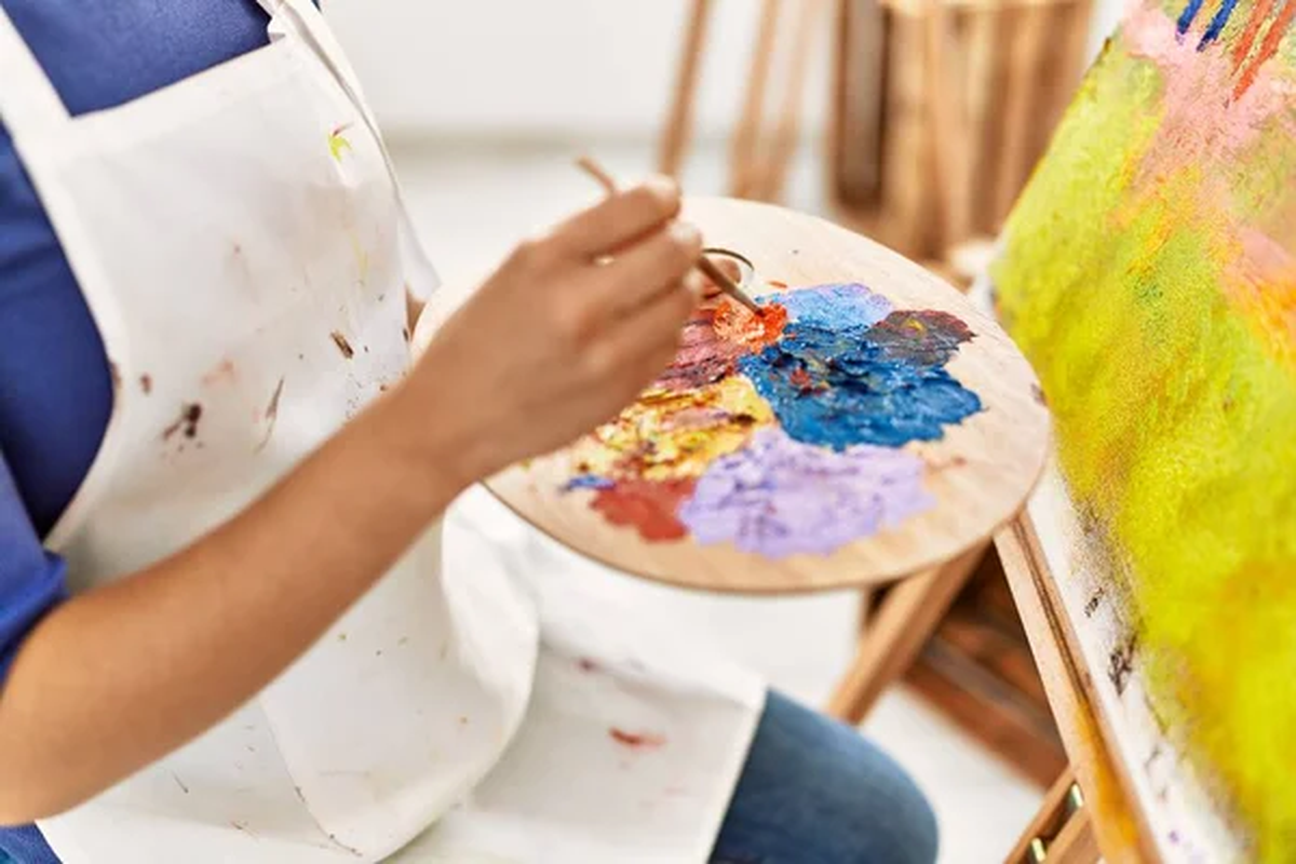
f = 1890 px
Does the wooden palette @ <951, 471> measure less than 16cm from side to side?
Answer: nope
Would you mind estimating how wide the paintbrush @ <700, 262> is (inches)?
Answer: approx. 0.3in
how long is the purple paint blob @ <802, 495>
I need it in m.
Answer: approx. 0.128m
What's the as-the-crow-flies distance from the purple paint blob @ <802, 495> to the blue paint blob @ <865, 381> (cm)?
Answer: approx. 11.2cm
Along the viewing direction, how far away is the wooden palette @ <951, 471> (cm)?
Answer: approx. 100.8cm
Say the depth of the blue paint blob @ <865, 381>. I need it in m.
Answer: approx. 1.081m
